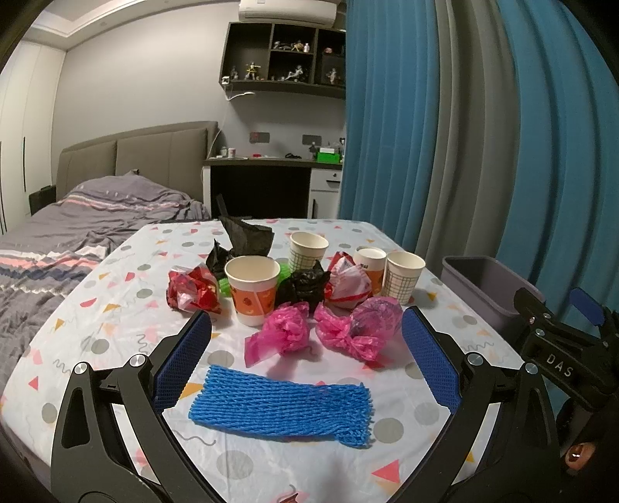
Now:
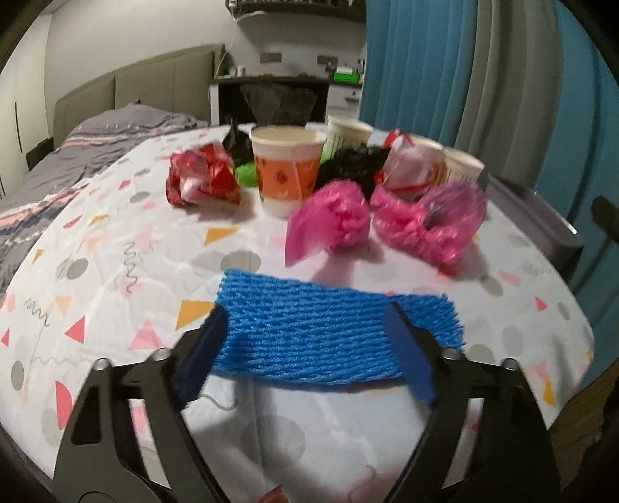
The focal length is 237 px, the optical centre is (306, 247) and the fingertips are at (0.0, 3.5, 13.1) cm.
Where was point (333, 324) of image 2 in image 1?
[274, 402]
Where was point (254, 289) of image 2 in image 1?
[228, 379]
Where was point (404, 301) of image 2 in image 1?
[326, 389]
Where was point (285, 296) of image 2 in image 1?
[246, 384]
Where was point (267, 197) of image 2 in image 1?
[239, 312]
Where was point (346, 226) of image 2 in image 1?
[290, 339]
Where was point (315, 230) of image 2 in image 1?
[266, 344]
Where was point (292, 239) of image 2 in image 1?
[250, 350]
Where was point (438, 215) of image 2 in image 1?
[358, 328]
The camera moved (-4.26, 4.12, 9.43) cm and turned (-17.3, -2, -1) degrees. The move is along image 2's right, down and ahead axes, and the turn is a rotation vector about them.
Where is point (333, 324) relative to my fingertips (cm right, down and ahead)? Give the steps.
Same point in image 1: (274, 402)
Lens distortion: too large to triangulate
Depth ≈ 13.5 cm
Right of the camera ≈ 1.6 cm
Down from the camera ≈ 4.6 cm
Offset = (right, down, depth) - fingertips = (1.6, 4.6, 13.5) - (0.0, 3.5, 13.1) = (1.6, 1.1, 0.4) cm
Would closing now pinch that exact spot? maybe
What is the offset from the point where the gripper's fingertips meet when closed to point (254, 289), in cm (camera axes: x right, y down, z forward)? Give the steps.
Same point in image 1: (228, 379)
Lens distortion: too large to triangulate
Depth ≈ 15.5 cm
Right of the camera ≈ -3.5 cm
Down from the camera ≈ 2.9 cm
Offset = (right, down, depth) - fingertips = (-3.5, 2.9, 15.5) - (0.0, 3.5, 13.1) = (-3.5, -0.6, 2.4) cm
Would closing now pinch that exact spot? no
